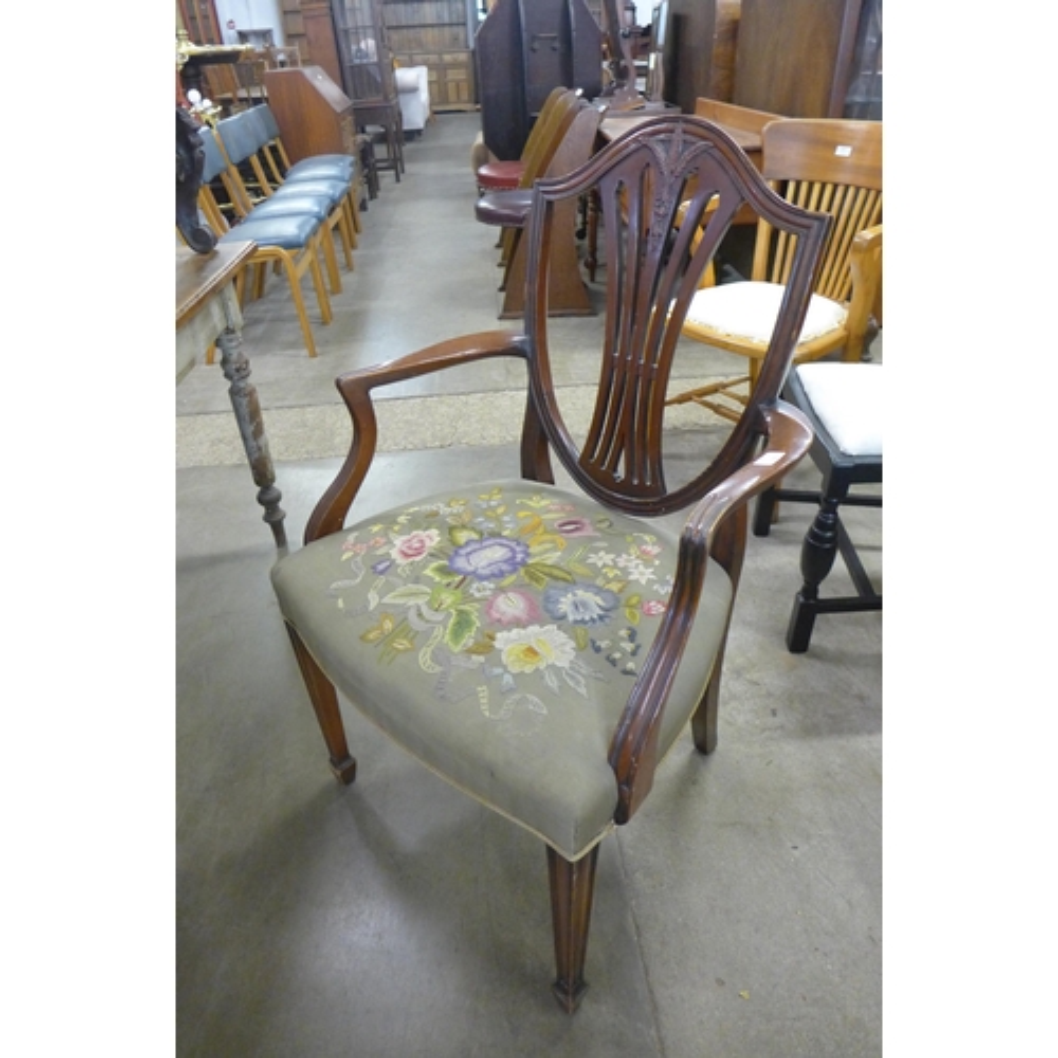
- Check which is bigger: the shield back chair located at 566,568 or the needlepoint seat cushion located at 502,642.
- the shield back chair
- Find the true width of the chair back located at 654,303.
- 357 mm
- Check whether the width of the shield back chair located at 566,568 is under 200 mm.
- no
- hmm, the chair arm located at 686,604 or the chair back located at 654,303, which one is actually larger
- the chair back
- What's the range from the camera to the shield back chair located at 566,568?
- 975 mm
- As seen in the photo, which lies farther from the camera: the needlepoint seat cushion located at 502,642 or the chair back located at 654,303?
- the chair back
